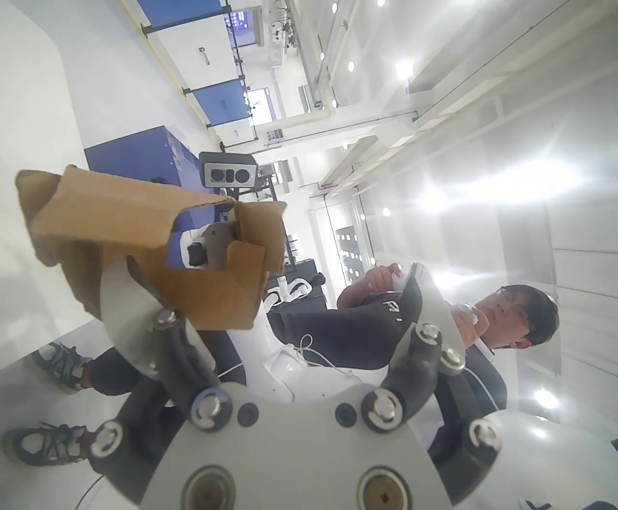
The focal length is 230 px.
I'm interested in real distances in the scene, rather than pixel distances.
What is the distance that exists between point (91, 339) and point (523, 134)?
21.237ft

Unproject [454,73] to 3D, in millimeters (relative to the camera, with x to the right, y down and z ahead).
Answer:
(3121, -3663, 4376)

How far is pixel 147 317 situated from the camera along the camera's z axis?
0.08 m

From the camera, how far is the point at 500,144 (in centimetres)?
431.8

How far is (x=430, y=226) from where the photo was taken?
5.66m

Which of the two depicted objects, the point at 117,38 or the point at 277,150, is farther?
the point at 277,150

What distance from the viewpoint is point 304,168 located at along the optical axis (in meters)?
7.45

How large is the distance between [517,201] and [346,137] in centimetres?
398.2

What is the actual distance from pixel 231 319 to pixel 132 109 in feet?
9.46

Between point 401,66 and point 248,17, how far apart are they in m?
3.48

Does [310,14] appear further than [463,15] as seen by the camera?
Yes

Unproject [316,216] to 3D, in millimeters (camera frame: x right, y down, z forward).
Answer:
(516, -1243, 7519)

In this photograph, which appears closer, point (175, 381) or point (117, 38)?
point (175, 381)

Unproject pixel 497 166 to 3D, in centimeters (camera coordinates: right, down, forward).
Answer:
(398.5, -178.6, 444.6)

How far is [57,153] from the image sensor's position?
0.40 m

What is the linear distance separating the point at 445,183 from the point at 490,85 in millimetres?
1976

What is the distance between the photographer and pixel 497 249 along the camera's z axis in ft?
14.55

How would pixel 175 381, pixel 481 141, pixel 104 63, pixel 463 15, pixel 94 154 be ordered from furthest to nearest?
1. pixel 481 141
2. pixel 463 15
3. pixel 104 63
4. pixel 94 154
5. pixel 175 381

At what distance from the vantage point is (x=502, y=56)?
3499 millimetres

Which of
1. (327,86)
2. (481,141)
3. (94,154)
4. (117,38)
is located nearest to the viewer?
(94,154)

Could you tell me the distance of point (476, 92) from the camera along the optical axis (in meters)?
4.24

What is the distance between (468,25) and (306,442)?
587.8 cm

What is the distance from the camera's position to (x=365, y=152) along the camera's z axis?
6912 mm
